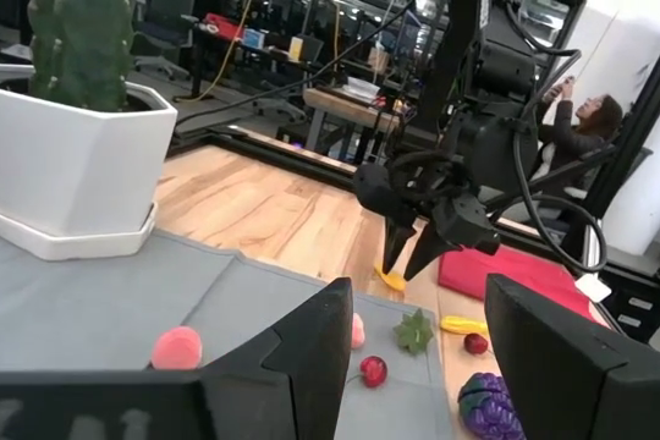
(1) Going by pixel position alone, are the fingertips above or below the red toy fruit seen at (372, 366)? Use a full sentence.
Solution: The fingertips appear above the red toy fruit seen at (372, 366) in the picture.
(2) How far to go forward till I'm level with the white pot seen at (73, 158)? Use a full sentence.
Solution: In the pointing direction, the distance still to close between the jaws and the white pot seen at (73, 158) is 0.206 meters.
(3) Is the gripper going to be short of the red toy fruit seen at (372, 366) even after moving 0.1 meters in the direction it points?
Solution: yes
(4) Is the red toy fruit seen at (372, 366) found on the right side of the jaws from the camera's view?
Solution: no
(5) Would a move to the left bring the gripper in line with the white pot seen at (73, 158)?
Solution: yes
